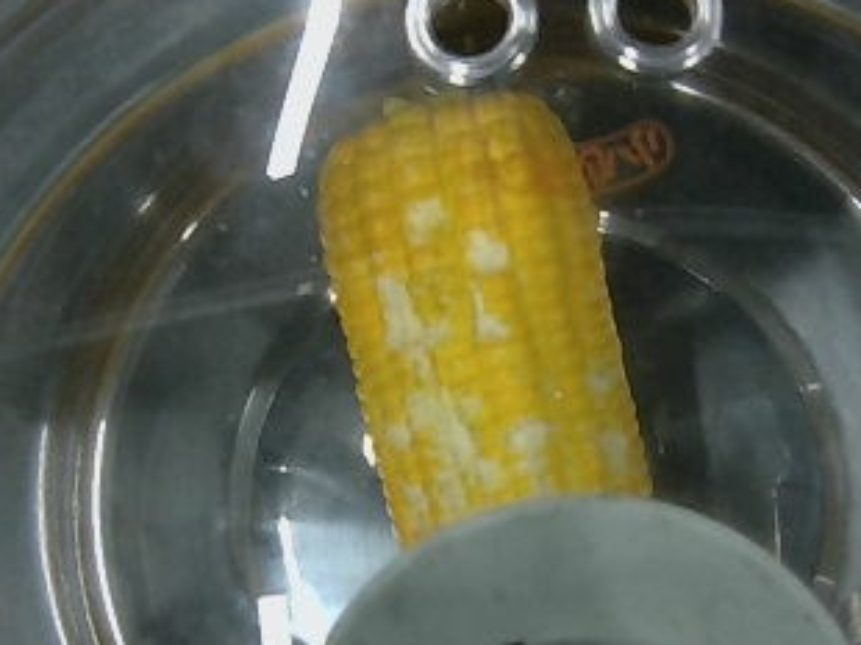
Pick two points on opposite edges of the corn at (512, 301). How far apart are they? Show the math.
Real size: about 4.8 cm
Edges: (344, 338), (605, 282)
Size in pixels = sqrt((605 - 344)^2 + (338 - 282)^2) = 267 px
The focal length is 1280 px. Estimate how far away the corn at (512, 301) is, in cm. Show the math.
Depth = focal length * real size / size in pixels = 1280 * 4.8 / 267 = 23.0 cm
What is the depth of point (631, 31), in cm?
21.2
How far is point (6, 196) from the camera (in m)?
0.20
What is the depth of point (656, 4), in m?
0.21
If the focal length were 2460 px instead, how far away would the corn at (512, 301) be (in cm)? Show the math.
Depth = focal length * real size / size in pixels = 2460 * 4.8 / 267 = 44.2 cm
